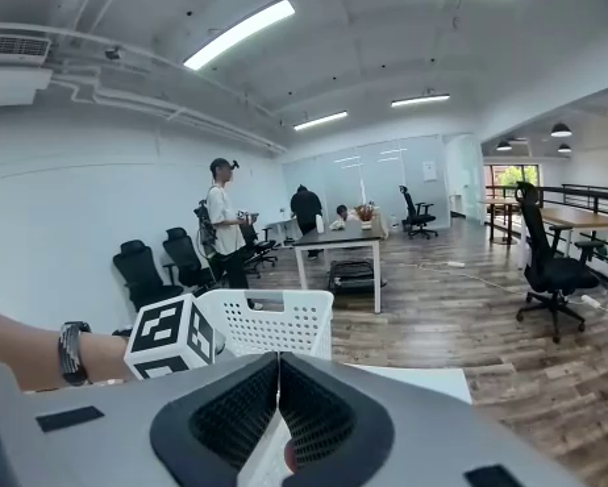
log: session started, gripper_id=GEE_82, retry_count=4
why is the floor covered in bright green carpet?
it isn't green carpet, the floor has a brownish-grey wood plank look.
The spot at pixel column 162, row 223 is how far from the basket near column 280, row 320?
2.72 m
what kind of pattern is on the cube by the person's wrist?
black and white square marker pattern
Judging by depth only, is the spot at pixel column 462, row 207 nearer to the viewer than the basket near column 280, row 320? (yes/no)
No
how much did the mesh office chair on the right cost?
i can't tell the price of the chair from a photo.
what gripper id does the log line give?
the log gives the gripper id as GEE_82.
